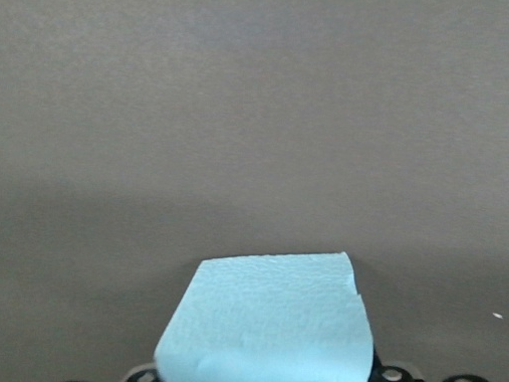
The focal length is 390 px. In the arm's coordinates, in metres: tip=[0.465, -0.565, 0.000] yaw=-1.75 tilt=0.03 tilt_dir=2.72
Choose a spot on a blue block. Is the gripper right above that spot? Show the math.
Blue block: pixel (266, 317)
Going straight down, the gripper lands at: (279, 357)
Gap right in the image ≈ -0.001 m
Gap up in the image ≈ 0.031 m
Image right, in the arm's axes = (cos(yaw), sin(yaw)) = (cos(-1.75), sin(-1.75)) = (-0.178, -0.984)
Image up, in the arm's axes = (-sin(yaw), cos(yaw)) = (0.984, -0.178)
Move = gap right * image right + gap up * image up = -0.001 * (-0.178, -0.984) + 0.031 * (0.984, -0.178) = (0.031, -0.005) m
Goal = tip + move = (0.465, -0.565) + (0.031, -0.005) = (0.496, -0.570) m
Length of the move = sqrt(0.031^2 + (-0.005)^2) = 0.031 m
Lined up (within 0.02 m)? 0.031 >= 0.02, so no
